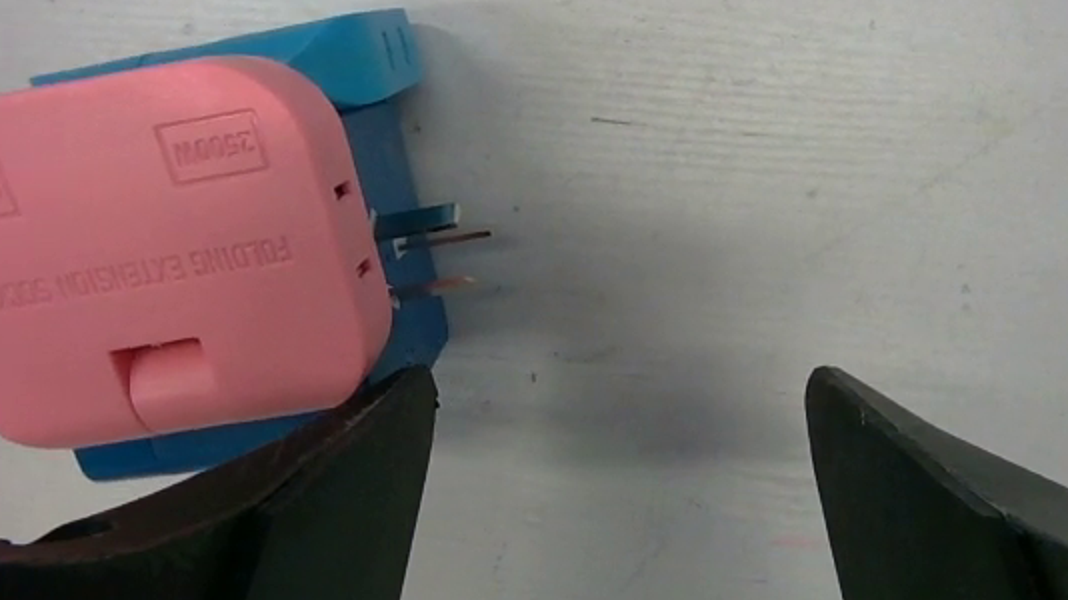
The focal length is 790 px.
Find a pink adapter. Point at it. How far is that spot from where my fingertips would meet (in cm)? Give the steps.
Where the fingertips would meet: at (618, 387), depth ~ 14.9 cm
Pink adapter: at (177, 275), depth ~ 11.3 cm
Forward = object depth - fingertip depth = 11.3 - 14.9 = -3.6 cm
Right of the fingertips ~ -6.4 cm
Down from the fingertips ~ -2.0 cm
Straight-line distance = sqrt(forward**2 + right**2 + down**2) = sqrt((-3.6)**2 + (-6.4)**2 + (-2.0)**2) = 7.6 cm
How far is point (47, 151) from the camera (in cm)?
10.8
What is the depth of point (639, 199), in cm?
19.3
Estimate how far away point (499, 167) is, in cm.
19.2
